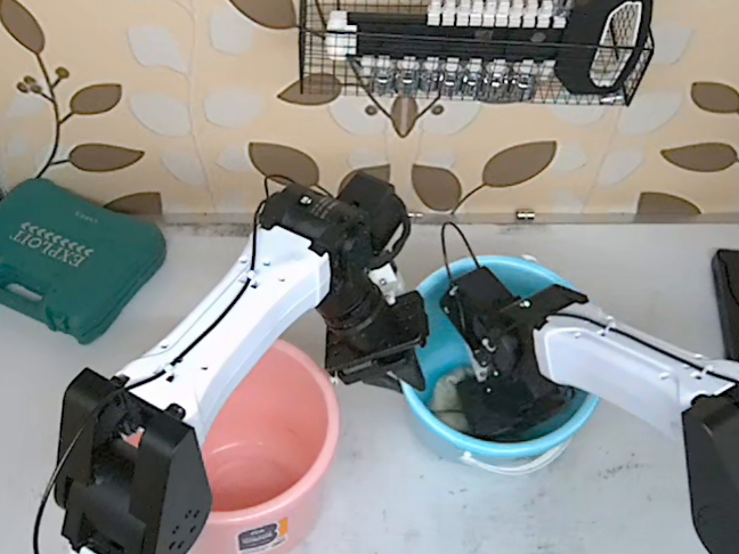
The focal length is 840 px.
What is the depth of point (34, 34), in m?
1.037
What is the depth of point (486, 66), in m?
0.884
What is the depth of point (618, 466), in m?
0.971
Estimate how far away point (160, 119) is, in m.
1.130
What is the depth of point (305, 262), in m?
0.626
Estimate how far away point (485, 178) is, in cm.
120.9
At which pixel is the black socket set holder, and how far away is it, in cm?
(448, 46), 85.7 cm
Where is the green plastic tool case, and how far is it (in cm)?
(73, 257), 111.6 cm
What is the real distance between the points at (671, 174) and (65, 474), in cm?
95.4
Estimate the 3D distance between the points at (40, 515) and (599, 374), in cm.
41.9
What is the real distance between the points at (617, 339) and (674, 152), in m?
0.616
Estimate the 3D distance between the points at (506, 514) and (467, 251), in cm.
30.1
